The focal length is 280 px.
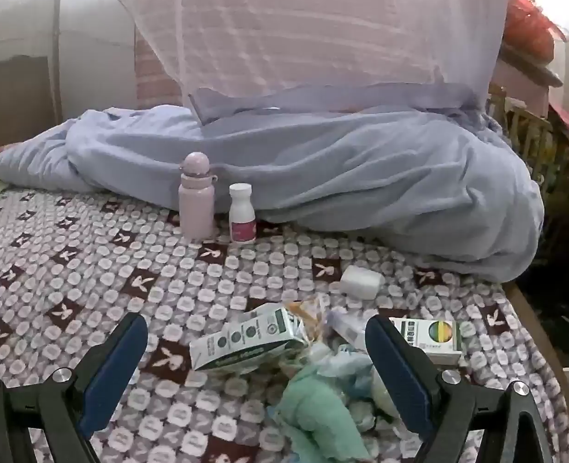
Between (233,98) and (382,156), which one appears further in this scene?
(233,98)

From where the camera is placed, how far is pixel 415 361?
0.283 ft

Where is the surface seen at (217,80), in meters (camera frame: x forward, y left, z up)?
(0.487, 0.123, 0.296)

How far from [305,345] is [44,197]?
88.7 cm

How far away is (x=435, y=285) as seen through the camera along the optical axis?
1.374ft

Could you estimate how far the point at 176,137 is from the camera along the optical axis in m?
0.54

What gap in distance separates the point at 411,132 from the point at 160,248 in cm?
50.8

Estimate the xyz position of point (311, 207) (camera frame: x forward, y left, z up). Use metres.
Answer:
(0.495, -0.047, 0.043)

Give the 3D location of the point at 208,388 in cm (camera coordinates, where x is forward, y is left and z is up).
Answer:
(27.4, 8.1, -17.5)

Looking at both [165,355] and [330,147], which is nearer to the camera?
[165,355]

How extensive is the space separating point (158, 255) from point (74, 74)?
1811mm

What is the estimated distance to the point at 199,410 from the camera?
246 millimetres

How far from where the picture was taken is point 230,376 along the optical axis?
0.29m

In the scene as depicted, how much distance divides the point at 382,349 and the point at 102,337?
35.7 cm

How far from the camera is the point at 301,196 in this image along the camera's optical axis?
0.48 metres

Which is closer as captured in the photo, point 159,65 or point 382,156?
point 382,156

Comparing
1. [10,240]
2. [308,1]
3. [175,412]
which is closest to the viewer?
[175,412]

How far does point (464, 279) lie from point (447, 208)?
0.14 meters

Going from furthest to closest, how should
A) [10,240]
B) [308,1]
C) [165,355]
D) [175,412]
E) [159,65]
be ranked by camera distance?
[159,65], [10,240], [308,1], [165,355], [175,412]

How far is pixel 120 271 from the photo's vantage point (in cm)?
42.0

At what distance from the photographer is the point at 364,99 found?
0.55 meters

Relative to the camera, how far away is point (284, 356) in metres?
0.26

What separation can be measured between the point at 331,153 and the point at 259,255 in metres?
0.22
